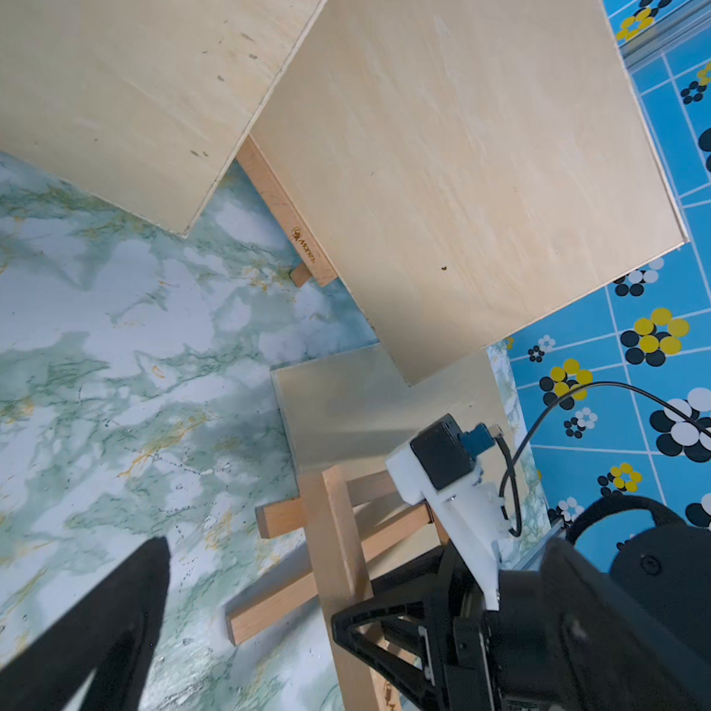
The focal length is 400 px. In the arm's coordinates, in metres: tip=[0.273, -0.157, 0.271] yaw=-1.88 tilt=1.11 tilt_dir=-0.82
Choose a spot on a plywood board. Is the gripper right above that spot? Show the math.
Plywood board: pixel (455, 146)
Going straight down, the gripper lands at: (74, 541)
Error right in the picture ≈ 0.184 m
Error up in the picture ≈ 0.308 m
Picture right, in the arm's axes = (cos(yaw), sin(yaw)) = (cos(-1.88), sin(-1.88)) = (-0.304, -0.953)
Picture up, in the arm's axes = (-sin(yaw), cos(yaw)) = (0.953, -0.304)
Move = error right × picture right + error up × picture up = 0.184 × (-0.304, -0.953) + 0.308 × (0.953, -0.304) = (0.238, -0.269) m
Target = tip + move = (0.273, -0.157) + (0.238, -0.269) = (0.511, -0.426) m
Length of the move = √(0.238² + (-0.269)²) = 0.359 m
Lined up (within 0.02 m)? 0.359 ≥ 0.02, so no
